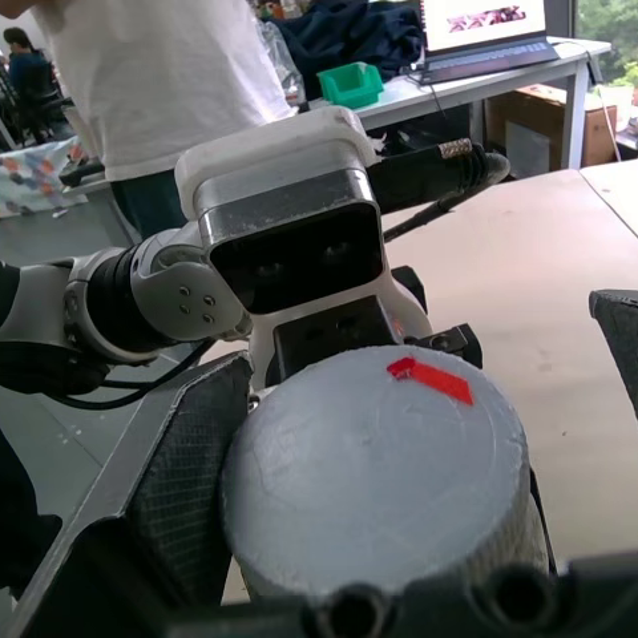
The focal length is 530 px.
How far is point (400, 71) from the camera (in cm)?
131.1
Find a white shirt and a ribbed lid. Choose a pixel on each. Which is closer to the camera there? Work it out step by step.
White shirt: pixel (157, 68), depth ≈ 90.7 cm
Ribbed lid: pixel (375, 464), depth ≈ 7.4 cm
Depths: 7.4 < 90.7
Closer to the camera: ribbed lid
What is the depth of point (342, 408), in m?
0.088
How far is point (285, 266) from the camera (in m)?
0.129
